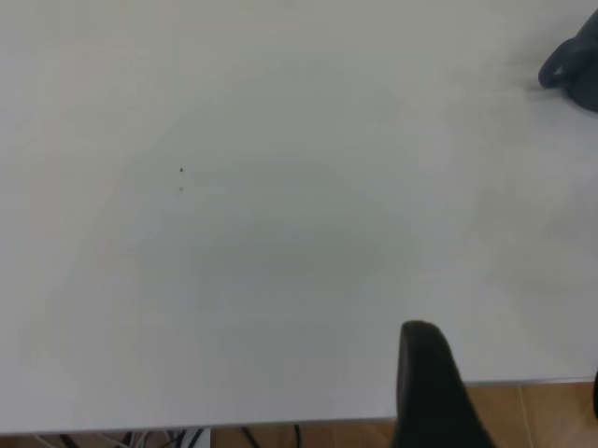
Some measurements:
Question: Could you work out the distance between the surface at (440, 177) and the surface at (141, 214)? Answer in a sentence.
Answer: The distance from the surface at (440, 177) to the surface at (141, 214) is 282 mm.

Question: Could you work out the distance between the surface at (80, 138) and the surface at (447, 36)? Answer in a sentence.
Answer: The distance from the surface at (80, 138) to the surface at (447, 36) is 398 mm.

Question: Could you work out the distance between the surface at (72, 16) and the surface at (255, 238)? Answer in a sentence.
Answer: The distance from the surface at (72, 16) to the surface at (255, 238) is 345 mm.

